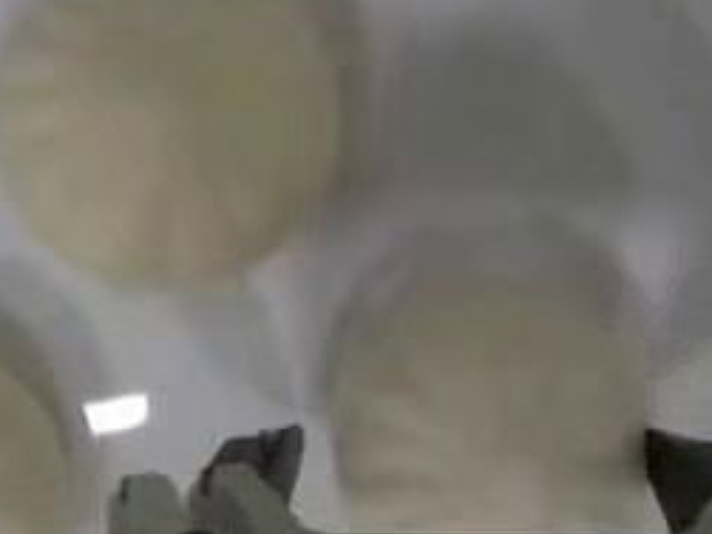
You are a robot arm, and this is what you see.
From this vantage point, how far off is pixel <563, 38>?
Approx. 23.1cm
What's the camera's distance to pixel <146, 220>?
Approx. 22.1cm
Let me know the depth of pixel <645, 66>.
Approx. 23.1cm
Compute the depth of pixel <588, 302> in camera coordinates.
Approx. 23.8cm
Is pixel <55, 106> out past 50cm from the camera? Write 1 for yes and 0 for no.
0
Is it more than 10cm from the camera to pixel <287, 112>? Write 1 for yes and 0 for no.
1
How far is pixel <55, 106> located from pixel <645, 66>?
Approx. 14.4cm
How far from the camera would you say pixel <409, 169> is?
Approx. 24.1cm
